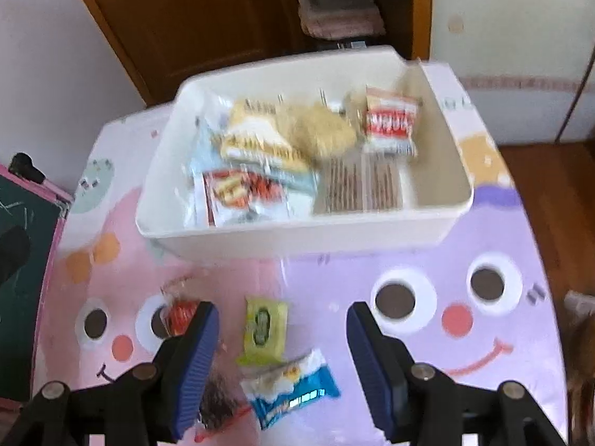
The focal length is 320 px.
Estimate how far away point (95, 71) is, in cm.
117.4
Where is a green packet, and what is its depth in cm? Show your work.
Position in the image: (264, 336)
Opposite edges: (244, 330), (285, 334)
Size in pixels = √((285 − 244)² + (334 − 330)²) = 41 px
Physical size ≈ 3.9 cm
Depth = focal length × physical size / size in pixels = 320 × 3.9 / 41 = 30.4 cm
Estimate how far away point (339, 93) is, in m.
0.41
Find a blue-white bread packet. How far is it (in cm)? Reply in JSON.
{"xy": [302, 382], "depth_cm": 25.9}
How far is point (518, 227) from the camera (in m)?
0.29
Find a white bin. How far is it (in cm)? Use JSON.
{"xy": [437, 189], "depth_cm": 31.4}
